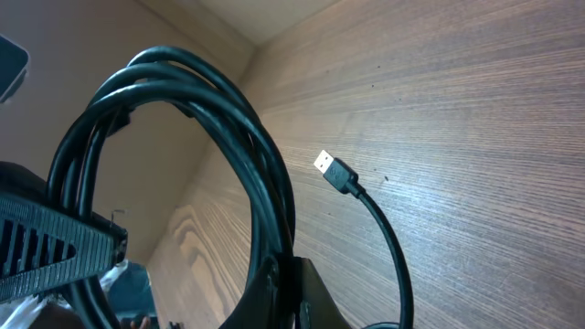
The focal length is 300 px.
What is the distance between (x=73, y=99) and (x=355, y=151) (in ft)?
2.557

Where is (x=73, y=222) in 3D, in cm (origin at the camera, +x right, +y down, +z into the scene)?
(-9.0, 2.4, 12.2)

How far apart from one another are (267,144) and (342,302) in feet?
0.825

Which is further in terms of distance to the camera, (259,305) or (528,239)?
(528,239)

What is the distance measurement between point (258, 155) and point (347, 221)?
0.838ft

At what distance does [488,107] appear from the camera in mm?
272

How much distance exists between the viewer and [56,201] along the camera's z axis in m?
0.125

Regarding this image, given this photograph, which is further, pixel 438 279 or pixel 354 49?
pixel 354 49

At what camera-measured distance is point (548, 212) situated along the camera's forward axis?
204 mm

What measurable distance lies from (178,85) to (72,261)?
86mm

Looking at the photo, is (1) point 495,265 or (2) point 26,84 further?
(2) point 26,84

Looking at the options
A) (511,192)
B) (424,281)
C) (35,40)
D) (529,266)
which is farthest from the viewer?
(35,40)

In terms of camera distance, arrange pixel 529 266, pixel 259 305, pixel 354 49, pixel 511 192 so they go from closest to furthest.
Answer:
1. pixel 259 305
2. pixel 529 266
3. pixel 511 192
4. pixel 354 49

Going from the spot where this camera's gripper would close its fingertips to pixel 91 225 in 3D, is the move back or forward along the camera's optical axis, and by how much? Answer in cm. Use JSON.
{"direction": "forward", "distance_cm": 3.0}

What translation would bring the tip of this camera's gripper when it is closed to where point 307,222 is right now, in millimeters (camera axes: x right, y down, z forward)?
(25, 44, 305)

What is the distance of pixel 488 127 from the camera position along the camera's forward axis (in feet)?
0.864

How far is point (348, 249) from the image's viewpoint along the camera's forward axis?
1.071 ft

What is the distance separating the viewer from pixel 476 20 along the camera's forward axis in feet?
1.067

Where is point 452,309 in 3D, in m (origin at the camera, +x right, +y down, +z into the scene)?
(0.125, 0.111, 0.224)

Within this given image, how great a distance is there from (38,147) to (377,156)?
2.804 ft

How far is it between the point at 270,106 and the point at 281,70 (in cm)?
10.2

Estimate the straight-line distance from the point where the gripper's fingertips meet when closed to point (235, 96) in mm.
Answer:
67

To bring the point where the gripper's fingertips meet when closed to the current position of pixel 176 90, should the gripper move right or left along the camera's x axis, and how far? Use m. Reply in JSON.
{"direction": "left", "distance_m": 0.041}

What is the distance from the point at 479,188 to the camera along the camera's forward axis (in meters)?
0.247

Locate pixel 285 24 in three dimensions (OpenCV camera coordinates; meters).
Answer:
(-0.010, -0.381, 0.805)

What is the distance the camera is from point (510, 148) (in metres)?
0.242

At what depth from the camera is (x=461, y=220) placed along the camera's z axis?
24.8 centimetres
